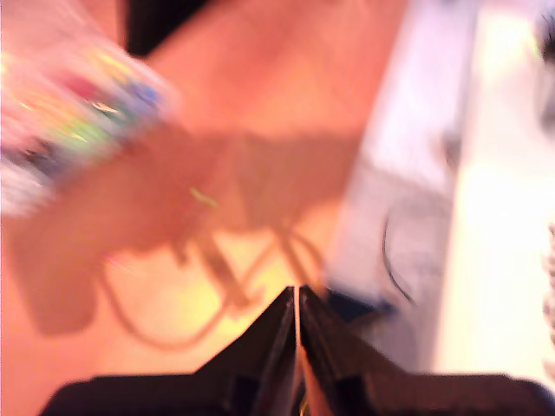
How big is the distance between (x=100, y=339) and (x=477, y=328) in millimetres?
192

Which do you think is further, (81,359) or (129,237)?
(129,237)

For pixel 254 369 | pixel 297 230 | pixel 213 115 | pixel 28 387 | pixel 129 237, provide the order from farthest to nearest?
pixel 213 115 → pixel 297 230 → pixel 129 237 → pixel 28 387 → pixel 254 369

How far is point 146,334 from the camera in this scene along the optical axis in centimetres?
19.1

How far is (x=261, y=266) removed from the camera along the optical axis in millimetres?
216

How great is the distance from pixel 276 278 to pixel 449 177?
137mm

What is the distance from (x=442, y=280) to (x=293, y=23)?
21.9 cm

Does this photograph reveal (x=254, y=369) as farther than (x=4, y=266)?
No

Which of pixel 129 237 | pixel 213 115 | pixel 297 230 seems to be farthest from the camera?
pixel 213 115

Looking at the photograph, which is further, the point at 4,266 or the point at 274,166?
the point at 274,166

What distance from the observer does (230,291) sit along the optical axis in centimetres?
20.7

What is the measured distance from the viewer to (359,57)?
0.996 ft

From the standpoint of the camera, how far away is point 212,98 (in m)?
0.260

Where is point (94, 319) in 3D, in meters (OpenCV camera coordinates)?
(-0.090, 0.051, 0.189)

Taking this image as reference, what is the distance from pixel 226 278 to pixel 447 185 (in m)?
0.155

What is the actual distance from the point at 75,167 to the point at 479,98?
27.9 cm

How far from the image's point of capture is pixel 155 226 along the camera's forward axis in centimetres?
21.5

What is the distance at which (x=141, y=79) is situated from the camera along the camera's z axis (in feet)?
0.838

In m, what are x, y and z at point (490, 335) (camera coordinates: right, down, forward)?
(0.111, 0.066, 0.211)

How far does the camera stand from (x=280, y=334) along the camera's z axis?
9.8 centimetres

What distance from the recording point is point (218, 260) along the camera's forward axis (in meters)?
0.213

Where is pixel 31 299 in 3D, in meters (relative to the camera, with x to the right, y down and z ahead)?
(-0.120, 0.041, 0.188)

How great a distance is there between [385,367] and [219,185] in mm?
170
